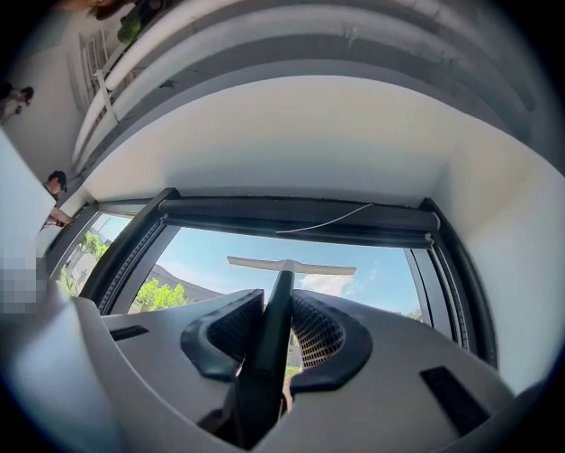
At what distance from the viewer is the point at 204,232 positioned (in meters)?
0.432

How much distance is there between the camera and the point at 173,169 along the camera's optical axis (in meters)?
0.380

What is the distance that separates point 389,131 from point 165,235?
0.695 m

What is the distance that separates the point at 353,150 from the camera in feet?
0.883

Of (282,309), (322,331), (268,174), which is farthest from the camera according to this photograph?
(268,174)

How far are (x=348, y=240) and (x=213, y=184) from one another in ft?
1.392

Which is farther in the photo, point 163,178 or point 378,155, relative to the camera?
point 163,178

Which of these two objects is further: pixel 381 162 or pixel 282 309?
pixel 381 162

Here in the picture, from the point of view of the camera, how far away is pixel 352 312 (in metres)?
0.065

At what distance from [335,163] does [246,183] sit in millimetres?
250

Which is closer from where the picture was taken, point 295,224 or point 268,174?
point 295,224

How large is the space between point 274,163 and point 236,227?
18.8cm

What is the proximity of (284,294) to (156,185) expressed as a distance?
0.690 meters

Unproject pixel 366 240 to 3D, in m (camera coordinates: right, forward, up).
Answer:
(0.180, 0.266, -0.031)

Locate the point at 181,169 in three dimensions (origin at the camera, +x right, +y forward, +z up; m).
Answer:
(-0.345, 0.378, 0.193)

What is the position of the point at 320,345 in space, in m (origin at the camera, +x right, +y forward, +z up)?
(0.023, 0.066, -0.072)

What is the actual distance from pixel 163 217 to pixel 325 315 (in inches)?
20.62

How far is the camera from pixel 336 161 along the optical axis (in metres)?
0.298

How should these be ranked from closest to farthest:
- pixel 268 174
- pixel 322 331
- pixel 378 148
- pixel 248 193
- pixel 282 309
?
pixel 322 331 < pixel 282 309 < pixel 378 148 < pixel 268 174 < pixel 248 193

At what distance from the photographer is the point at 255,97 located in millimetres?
217

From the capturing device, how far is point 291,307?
0.102 meters

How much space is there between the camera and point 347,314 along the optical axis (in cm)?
6.3

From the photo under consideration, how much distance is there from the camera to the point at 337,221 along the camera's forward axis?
28.1 centimetres
